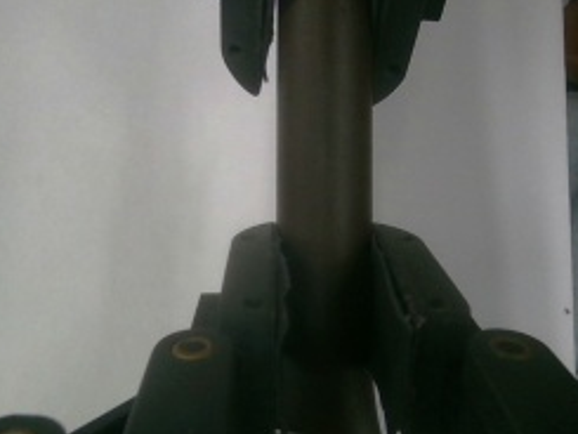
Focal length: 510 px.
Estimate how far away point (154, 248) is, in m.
0.17
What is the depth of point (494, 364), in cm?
6.6
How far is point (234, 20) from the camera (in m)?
0.10
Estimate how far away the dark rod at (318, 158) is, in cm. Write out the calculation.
True size ≈ 1.5 cm
Edges: (279, 158), (369, 158)
Size in pixels = 369 - 279 = 90 px
Depth = focal length · true size / size in pixels = 510 · 1.5 / 90 = 8.5 cm
